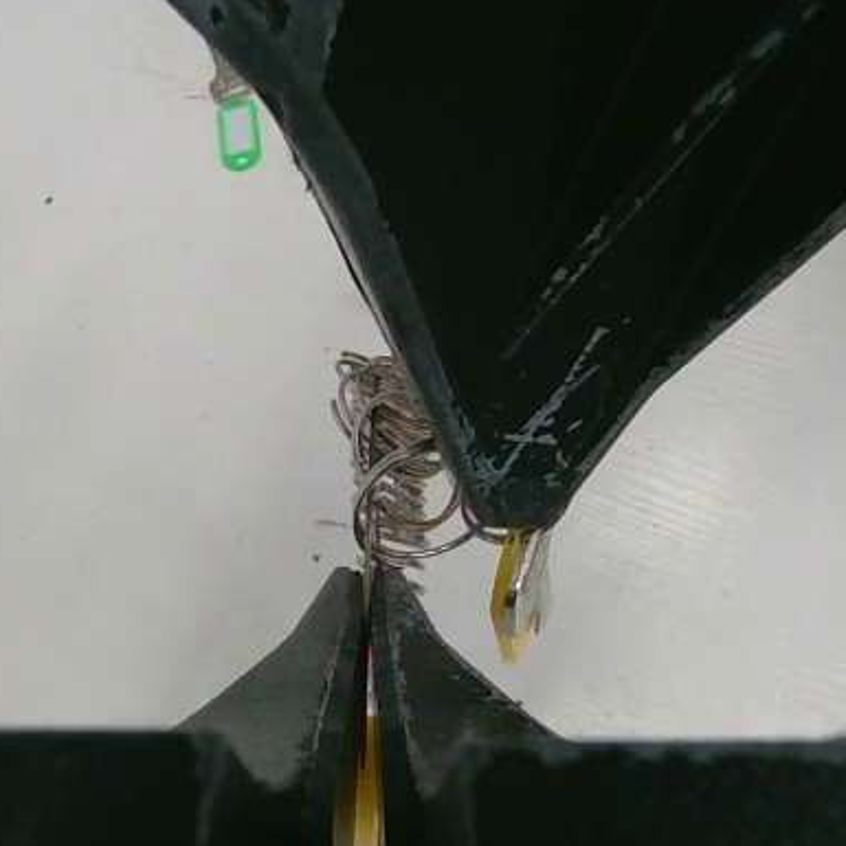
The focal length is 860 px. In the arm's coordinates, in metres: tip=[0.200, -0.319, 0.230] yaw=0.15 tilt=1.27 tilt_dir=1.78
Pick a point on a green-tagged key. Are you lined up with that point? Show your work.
Green-tagged key: at (236, 119)
Where the gripper would land if lowered vertically: (470, 720)
Error right in the image ~ -0.116 m
Error up in the image ~ 0.315 m
Image right, in the arm's axes = (cos(yaw), sin(yaw)) = (cos(0.15), sin(0.15)) = (0.989, 0.149)
Image up, in the arm's axes = (-sin(yaw), cos(yaw)) = (-0.149, 0.989)
Move = error right * image right + error up * image up = -0.116 * (0.989, 0.149) + 0.315 * (-0.149, 0.989) = (-0.162, 0.294) m
Target = tip + move = (0.200, -0.319) + (-0.162, 0.294) = (0.038, -0.025) m
Distance to move = sqrt((-0.162)**2 + 0.294**2) = 0.336 m
Lined up (within 0.02 m)? 0.336 >= 0.02, so no
